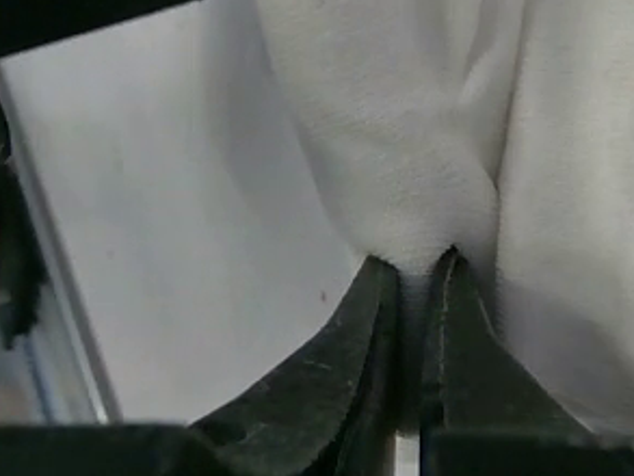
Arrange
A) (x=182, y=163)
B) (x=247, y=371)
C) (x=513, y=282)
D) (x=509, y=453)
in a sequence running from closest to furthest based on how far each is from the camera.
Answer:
(x=509, y=453) → (x=513, y=282) → (x=247, y=371) → (x=182, y=163)

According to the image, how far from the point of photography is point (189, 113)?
0.275 metres

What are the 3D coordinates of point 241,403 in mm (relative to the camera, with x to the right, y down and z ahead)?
(-7, 16, 88)

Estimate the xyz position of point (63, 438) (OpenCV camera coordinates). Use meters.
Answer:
(-0.010, 0.008, 0.037)

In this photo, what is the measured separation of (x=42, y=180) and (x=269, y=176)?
23.4cm

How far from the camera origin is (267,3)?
13.1 cm

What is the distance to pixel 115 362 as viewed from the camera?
366mm

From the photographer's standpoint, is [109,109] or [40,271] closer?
[109,109]

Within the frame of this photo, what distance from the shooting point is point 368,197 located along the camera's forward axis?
0.464 ft

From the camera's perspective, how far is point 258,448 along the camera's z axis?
72 millimetres

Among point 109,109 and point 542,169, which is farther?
point 109,109

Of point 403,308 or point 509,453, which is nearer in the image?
point 509,453

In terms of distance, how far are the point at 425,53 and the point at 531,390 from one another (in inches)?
2.55

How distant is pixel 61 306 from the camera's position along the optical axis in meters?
0.419

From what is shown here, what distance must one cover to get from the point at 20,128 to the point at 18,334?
107mm

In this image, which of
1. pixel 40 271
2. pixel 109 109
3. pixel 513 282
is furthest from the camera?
pixel 40 271

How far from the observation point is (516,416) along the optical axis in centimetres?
7.9

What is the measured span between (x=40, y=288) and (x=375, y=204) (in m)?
0.342

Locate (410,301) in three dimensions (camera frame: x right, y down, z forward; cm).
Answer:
(1.4, 0.9, 12.4)

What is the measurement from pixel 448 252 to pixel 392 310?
0.029m

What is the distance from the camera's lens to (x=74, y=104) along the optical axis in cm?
38.1

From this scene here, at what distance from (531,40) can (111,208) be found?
244 mm

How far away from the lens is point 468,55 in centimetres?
13.6
